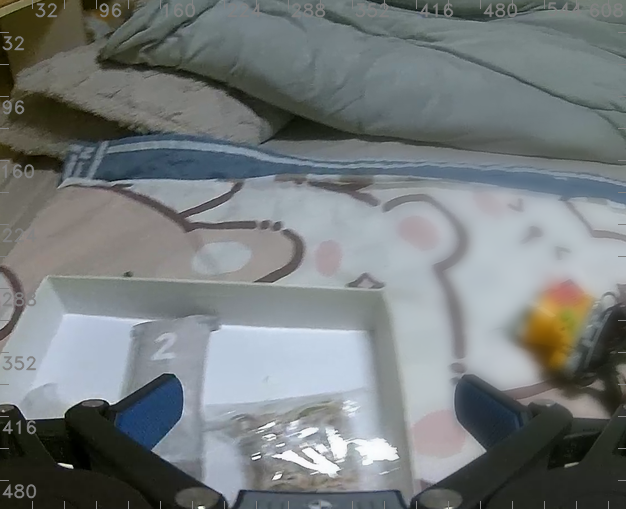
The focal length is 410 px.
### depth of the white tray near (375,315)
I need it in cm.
It's roughly 35.3 centimeters from the lens.

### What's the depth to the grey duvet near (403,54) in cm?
I'd estimate 64.2 centimeters.

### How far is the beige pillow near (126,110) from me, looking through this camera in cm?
The camera is 51.7 centimeters from the beige pillow near (126,110).

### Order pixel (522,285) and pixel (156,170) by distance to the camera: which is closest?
Pretty sure it's pixel (522,285).

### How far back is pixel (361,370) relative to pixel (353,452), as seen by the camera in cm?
That's about 7.8 centimeters.

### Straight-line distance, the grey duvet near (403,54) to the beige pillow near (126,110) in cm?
Around 45.5 centimeters, point to point.

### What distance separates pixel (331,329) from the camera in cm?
Maybe 36.5 centimeters.

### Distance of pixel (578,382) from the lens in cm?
The depth is 30.1 centimeters.

